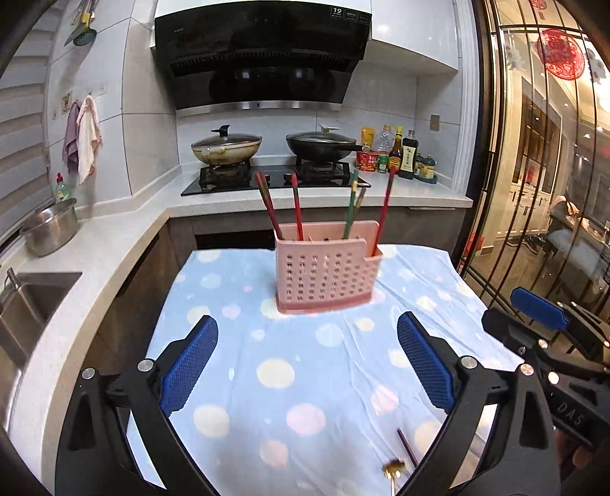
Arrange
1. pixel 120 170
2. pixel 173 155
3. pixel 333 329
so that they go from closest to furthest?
pixel 333 329 < pixel 120 170 < pixel 173 155

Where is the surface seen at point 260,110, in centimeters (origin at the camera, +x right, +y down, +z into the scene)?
(-24.1, -74.4, 109.9)

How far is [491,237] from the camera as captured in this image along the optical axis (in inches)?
35.99

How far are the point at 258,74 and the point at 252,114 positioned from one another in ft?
0.82

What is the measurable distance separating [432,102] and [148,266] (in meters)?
1.59

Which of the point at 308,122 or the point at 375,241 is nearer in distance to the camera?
the point at 375,241

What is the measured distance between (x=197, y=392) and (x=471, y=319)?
1.689ft

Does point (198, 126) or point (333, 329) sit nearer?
point (333, 329)

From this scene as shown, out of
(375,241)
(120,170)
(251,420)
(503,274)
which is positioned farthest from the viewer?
(503,274)

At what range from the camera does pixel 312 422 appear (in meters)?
0.24

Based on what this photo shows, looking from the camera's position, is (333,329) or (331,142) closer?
(333,329)

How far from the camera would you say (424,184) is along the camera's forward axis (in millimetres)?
1096

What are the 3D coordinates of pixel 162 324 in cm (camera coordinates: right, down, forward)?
(-25.9, 14.0, 35.4)

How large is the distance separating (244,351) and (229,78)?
1.14 meters

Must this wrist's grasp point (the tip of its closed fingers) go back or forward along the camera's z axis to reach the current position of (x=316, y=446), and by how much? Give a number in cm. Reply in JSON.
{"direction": "forward", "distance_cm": 7.8}

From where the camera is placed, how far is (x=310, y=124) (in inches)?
46.88

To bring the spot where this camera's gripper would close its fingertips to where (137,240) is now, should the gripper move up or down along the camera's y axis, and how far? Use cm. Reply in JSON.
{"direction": "up", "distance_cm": 5.4}

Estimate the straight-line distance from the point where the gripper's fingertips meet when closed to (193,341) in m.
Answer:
0.07

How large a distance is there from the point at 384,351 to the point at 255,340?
20.9 centimetres

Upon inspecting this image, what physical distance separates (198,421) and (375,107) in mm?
1551

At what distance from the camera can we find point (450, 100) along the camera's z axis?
0.90 metres

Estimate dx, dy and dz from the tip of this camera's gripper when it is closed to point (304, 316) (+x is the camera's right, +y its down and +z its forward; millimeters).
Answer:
(-1, 88, 275)

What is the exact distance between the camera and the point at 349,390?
281 millimetres

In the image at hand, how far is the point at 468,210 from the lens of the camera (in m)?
0.97

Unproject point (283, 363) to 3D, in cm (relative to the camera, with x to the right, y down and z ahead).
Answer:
(-3.3, 17.2, 31.8)

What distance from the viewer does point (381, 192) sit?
0.88m

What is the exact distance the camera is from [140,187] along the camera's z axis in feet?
2.35
